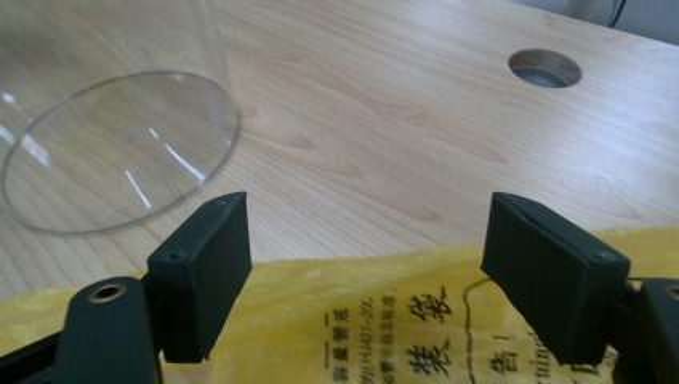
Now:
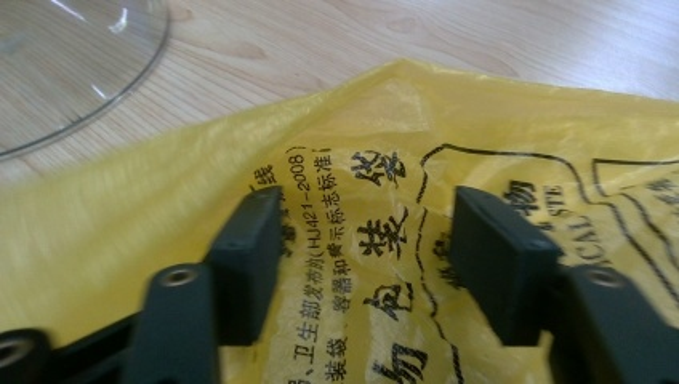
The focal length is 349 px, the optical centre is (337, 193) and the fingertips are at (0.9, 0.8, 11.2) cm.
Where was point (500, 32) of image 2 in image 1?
[493, 125]
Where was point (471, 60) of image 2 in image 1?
[470, 149]
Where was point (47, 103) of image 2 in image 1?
[157, 183]
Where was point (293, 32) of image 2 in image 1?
[333, 126]
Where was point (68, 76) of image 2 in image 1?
[170, 162]
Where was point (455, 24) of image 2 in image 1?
[458, 118]
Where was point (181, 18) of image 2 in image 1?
[248, 114]
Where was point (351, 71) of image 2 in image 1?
[378, 158]
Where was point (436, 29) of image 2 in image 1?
[443, 123]
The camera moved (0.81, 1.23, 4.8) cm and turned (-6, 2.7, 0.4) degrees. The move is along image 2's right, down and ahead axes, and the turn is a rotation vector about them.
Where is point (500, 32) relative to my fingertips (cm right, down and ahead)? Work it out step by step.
In image 1: (493, 125)
Lens distortion: small
With the camera's turn undone = (493, 125) rotated by (6, -2.7, -0.4) degrees = (477, 87)
Shift in y = 87 - 32 = 55 px
Pixels from centre = 87 - 193 = -106 px
Depth = (focal length * move down - pixels from centre * move ahead) / shift = (349 * 1.23 - (-106) * 4.8) / 55 = (429.27 - (-508.8)) / 55 = 938.07 / 55 = 17.1 cm
Right of the camera: about 8.1 cm
Down from the camera: about -8.0 cm
Offset = (right, down, depth) - fingertips = (8.1, -8.0, 17.1) - (0.9, 0.8, 11.2) = (7.2, -8.8, 5.9) cm
Between the fingers? no
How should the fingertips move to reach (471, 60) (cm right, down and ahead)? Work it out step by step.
In image 1: (470, 149)
Lens distortion: small
With the camera's turn undone = (470, 149) rotated by (6, -2.7, -0.4) degrees = (453, 111)
Shift in y = 111 - 60 = 51 px
Pixels from centre = 111 - 193 = -82 px
Depth = (focal length * move down - pixels from centre * move ahead) / shift = (349 * 1.23 - (-82) * 4.8) / 51 = (429.27 - (-393.6)) / 51 = 822.87 / 51 = 16.1 cm
Right of the camera = (x - centre x) * depth / focal length = (471 - 337) * 16.1 / 349 = 6.2 cm
Down from the camera = (y - centre y) * depth / focal length = (60 - 193) * 16.1 / 349 = -6.1 cm
Offset = (right, down, depth) - fingertips = (6.2, -6.1, 16.1) - (0.9, 0.8, 11.2) = (5.3, -6.9, 4.9) cm
Between the fingers? no
